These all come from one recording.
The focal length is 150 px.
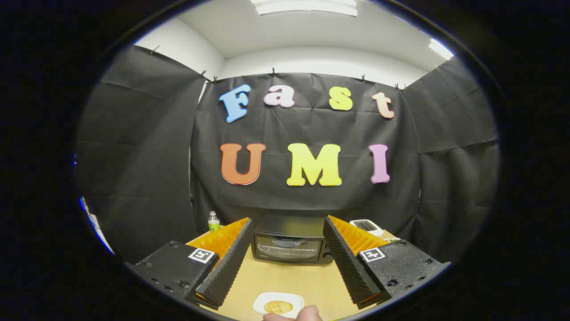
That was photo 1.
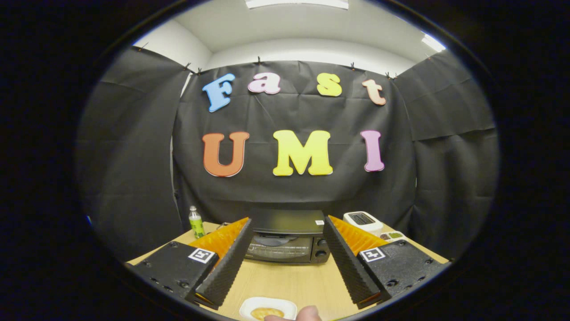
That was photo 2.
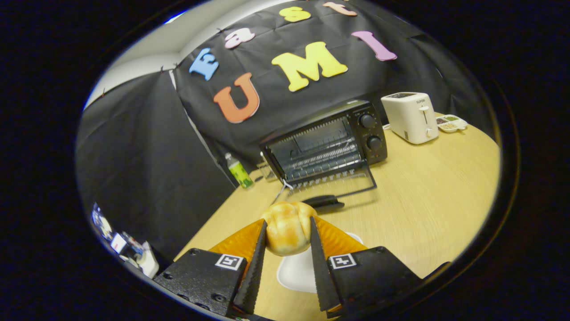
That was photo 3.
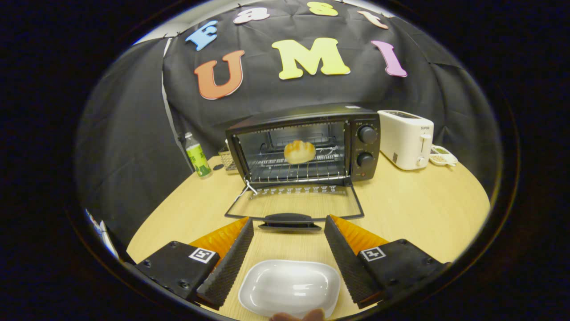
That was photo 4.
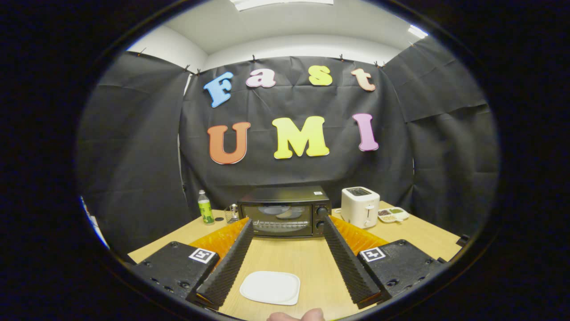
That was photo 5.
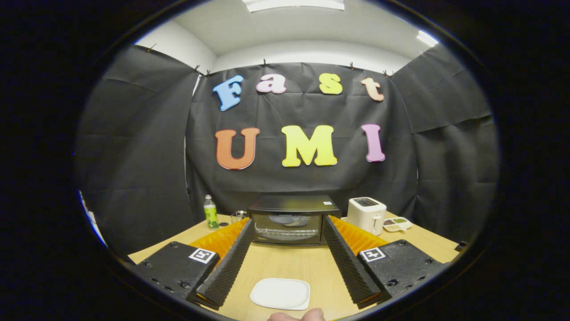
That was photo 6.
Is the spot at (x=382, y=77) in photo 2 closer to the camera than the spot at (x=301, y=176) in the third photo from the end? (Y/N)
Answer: N.
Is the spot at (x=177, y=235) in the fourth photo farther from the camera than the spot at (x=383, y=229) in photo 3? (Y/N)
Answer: Y.
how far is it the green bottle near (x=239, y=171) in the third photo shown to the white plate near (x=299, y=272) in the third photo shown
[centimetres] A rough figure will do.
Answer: About 52 centimetres.
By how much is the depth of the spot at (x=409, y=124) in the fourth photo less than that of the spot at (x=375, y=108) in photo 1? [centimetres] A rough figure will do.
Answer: 68 centimetres.
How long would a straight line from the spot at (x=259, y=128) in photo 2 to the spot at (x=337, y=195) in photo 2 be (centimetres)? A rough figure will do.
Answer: About 64 centimetres.
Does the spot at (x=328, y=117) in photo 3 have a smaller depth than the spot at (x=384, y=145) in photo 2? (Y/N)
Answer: Y.
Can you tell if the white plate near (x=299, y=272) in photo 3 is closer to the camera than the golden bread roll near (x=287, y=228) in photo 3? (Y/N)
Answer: N.
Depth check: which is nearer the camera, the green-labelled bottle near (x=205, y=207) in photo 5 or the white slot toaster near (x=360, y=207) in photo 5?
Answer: The white slot toaster.
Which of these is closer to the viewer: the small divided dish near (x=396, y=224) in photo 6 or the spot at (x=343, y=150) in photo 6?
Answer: The small divided dish near (x=396, y=224) in photo 6.
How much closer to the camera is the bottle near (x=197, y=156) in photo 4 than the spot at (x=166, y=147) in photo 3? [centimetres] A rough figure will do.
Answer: 21 centimetres.
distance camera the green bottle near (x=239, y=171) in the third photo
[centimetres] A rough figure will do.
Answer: About 61 centimetres.
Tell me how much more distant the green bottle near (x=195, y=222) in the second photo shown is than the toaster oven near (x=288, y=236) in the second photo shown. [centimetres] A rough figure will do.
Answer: About 10 centimetres.
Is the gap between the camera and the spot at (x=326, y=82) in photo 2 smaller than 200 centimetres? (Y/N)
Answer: Y.
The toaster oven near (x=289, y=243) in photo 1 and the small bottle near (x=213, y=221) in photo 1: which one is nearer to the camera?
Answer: The toaster oven.
